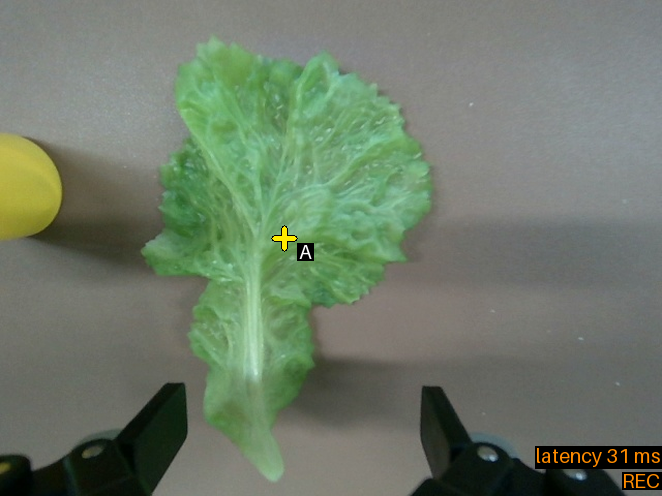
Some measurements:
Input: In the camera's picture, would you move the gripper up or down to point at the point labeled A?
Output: up
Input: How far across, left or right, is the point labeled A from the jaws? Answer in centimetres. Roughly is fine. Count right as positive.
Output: -1
